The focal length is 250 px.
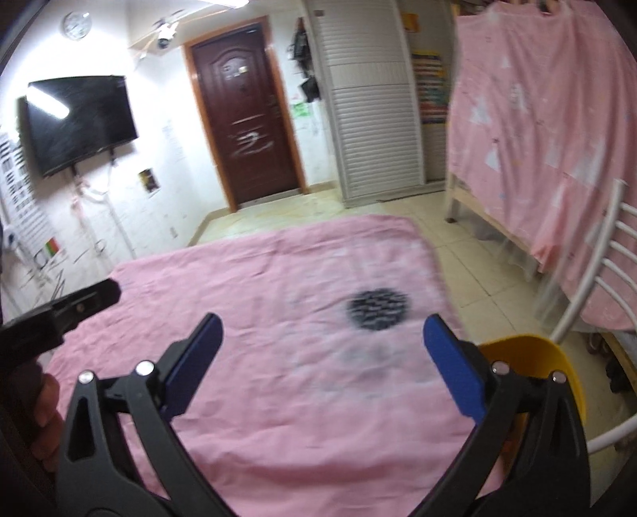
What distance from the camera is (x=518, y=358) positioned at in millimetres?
238

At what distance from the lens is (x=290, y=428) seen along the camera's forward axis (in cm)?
12.9

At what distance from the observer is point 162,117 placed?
1.698 meters

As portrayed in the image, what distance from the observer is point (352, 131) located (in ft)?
5.786

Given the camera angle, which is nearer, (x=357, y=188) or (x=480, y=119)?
(x=480, y=119)

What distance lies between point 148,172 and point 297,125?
147.6 cm

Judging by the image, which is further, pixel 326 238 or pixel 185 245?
pixel 185 245

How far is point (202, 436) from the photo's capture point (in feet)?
0.412

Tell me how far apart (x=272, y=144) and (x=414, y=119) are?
144.3cm

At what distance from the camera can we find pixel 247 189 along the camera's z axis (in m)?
2.577

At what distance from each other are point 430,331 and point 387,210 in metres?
1.971

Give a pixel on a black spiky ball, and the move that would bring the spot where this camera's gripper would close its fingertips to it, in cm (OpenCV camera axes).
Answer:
(378, 308), offset (4.8, 1.4, 7.8)

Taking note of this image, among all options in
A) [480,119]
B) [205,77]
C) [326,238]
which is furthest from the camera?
[205,77]

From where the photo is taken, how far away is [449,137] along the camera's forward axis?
4.322 ft

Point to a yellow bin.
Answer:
(534,358)

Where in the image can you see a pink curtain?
(537, 119)

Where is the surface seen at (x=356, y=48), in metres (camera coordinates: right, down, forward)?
(0.260, -1.553, 1.385)

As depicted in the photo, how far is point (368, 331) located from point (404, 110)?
203.5 cm

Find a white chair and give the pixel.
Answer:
(597,278)

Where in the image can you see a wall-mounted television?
(80,123)

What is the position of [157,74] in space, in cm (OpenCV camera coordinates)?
(-162.1, -174.2, 151.0)

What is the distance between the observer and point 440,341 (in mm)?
88
